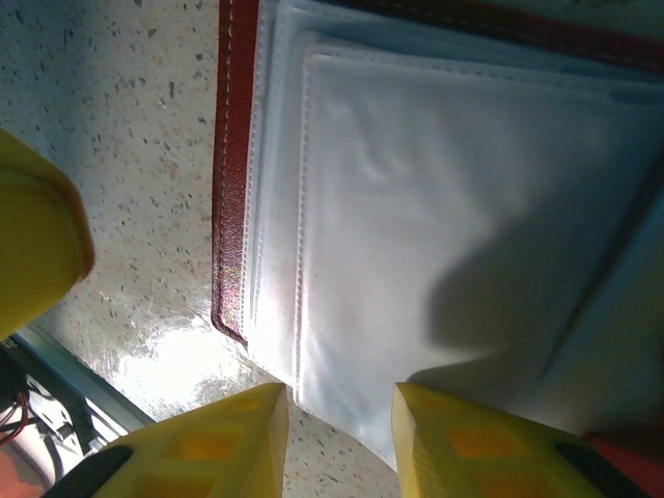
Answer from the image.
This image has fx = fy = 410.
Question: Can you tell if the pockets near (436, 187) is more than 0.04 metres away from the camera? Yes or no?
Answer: yes

